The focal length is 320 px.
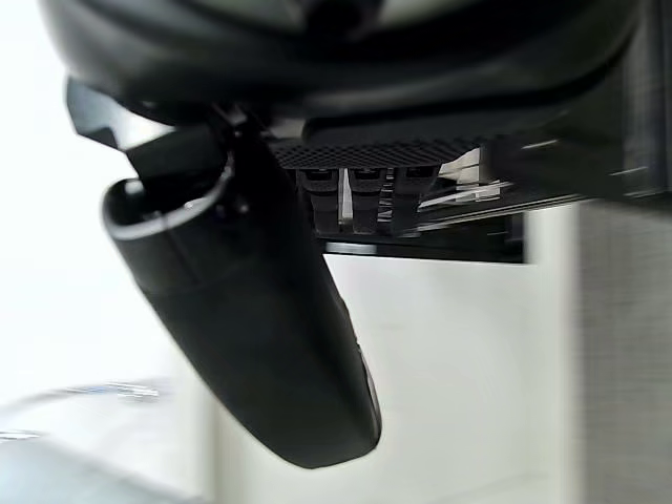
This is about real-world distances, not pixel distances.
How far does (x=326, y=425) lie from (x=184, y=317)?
44 mm

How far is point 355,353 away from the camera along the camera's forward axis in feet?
0.25

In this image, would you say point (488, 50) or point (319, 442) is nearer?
point (488, 50)

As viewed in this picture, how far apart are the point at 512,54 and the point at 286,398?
0.07 m

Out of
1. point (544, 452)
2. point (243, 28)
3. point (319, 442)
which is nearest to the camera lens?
point (243, 28)

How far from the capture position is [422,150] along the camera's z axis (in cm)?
8.0

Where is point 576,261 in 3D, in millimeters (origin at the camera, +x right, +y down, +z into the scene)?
(523, 9, 694)

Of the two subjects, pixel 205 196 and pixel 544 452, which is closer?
pixel 205 196

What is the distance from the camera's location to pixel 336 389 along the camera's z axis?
0.237 ft

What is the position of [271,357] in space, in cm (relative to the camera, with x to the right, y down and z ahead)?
(-1.4, 2.0, 6.4)

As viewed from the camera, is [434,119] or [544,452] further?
[544,452]

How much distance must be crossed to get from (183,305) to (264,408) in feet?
0.11

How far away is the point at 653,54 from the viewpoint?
128mm

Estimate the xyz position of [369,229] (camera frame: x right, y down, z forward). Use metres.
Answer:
(0.015, -0.014, 0.162)

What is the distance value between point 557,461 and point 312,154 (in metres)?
0.89

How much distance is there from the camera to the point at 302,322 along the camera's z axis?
0.205 ft

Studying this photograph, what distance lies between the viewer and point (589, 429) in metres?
0.66

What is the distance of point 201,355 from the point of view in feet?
0.20

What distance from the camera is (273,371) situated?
2.60 inches

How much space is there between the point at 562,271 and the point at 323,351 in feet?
2.55

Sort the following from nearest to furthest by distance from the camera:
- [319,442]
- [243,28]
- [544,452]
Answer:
[243,28] → [319,442] → [544,452]

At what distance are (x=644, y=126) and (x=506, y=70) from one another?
15.7 centimetres

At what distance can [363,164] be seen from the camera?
0.09 metres
